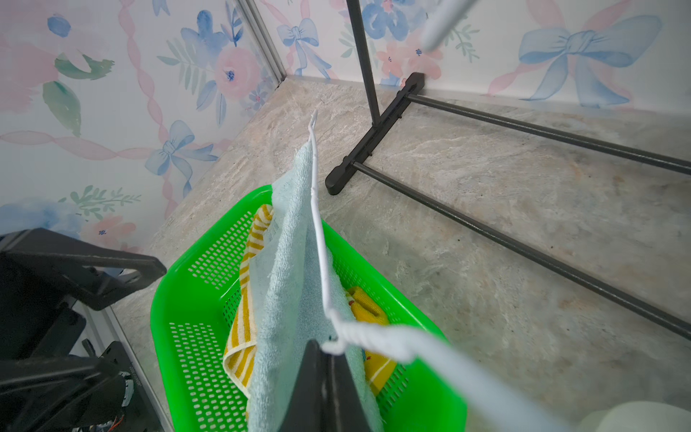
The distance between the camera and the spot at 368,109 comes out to 552 mm.
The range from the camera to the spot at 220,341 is 375 mm.
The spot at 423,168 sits 429 mm from the camera.
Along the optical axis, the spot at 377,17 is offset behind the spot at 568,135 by 129 mm.
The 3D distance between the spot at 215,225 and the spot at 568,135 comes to 551 mm.
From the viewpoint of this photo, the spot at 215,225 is 383 mm away.
